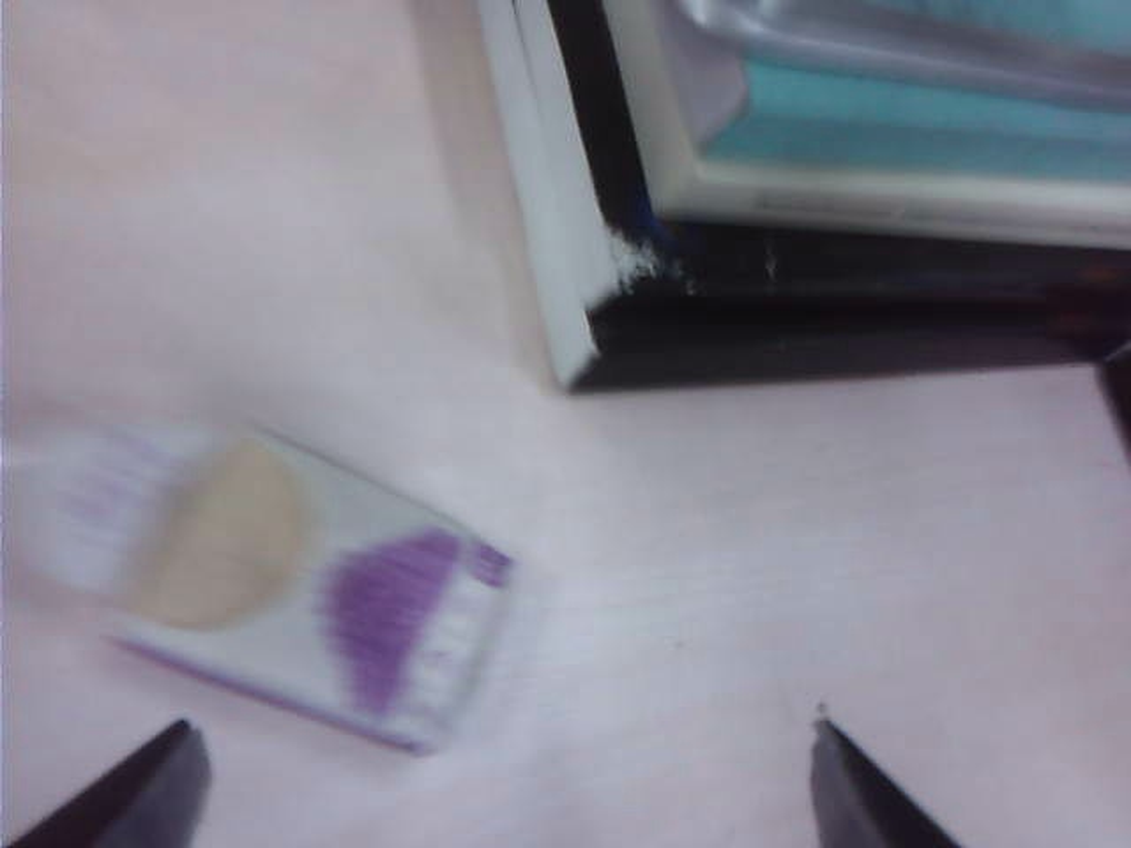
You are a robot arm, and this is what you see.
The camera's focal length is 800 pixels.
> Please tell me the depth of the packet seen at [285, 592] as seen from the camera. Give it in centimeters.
18.4 cm
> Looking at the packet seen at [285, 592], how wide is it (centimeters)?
5.5 cm
